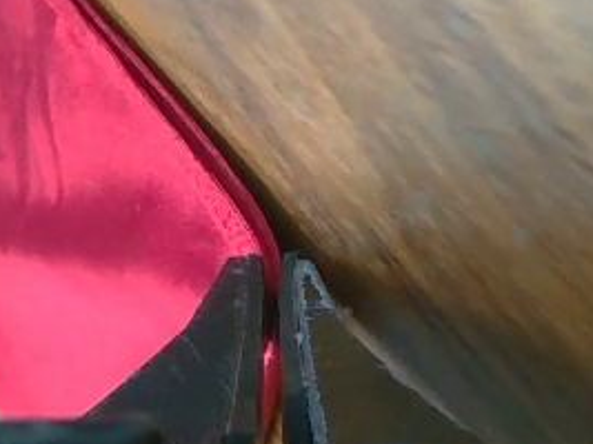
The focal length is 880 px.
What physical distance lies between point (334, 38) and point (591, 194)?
1.78 inches

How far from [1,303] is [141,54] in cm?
17.0

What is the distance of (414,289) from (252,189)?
41 millimetres

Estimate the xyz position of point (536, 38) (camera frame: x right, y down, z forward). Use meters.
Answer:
(0.027, -0.021, 0.099)

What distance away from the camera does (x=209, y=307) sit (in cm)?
11.8

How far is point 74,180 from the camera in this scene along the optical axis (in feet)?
0.72

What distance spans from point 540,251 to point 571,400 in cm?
2.1

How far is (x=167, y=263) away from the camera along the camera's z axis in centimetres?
19.4

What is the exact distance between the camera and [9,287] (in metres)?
0.30

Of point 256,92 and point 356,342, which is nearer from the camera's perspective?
point 356,342

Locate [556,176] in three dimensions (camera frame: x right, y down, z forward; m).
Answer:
(0.031, -0.005, 0.104)

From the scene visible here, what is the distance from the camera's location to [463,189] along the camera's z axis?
0.12 meters

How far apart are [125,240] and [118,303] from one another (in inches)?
0.97

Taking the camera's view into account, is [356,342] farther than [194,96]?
No

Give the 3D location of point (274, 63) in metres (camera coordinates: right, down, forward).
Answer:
(-0.004, -0.026, 0.141)

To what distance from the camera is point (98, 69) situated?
18.7 centimetres

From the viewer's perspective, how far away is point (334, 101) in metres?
0.13

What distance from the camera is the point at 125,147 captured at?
0.19m

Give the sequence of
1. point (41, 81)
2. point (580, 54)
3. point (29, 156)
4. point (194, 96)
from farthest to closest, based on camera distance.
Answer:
point (29, 156)
point (41, 81)
point (194, 96)
point (580, 54)

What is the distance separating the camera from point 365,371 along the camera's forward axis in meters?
0.09

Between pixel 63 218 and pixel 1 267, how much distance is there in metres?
0.08

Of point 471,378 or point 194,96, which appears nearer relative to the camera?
point 471,378

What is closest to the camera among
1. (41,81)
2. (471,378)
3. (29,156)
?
(471,378)
